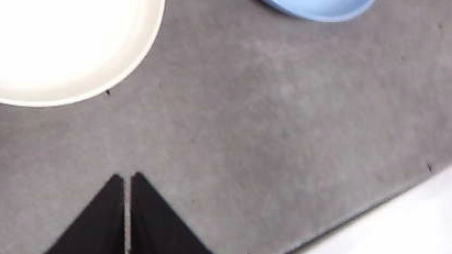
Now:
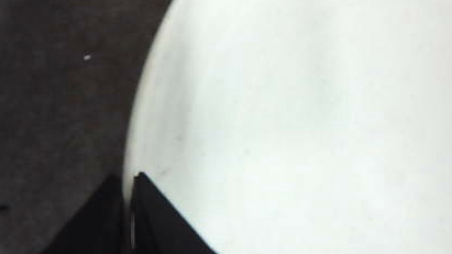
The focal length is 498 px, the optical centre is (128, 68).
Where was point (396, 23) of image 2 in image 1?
out of view
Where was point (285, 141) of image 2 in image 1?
out of view
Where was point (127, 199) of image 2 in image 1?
on the gripper
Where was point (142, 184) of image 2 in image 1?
on the gripper
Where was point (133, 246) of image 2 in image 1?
on the gripper
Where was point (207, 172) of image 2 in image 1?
out of view
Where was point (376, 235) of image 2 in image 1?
out of view
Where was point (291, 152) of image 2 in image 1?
out of view
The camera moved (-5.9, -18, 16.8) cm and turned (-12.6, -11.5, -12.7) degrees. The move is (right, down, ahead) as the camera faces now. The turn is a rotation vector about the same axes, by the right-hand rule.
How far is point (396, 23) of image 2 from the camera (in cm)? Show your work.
In image 1: out of view, so can't triangulate
Depth by eye ~ 15.7 cm
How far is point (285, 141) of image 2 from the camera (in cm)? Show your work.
In image 1: out of view, so can't triangulate
Depth by eye ~ 14.7 cm
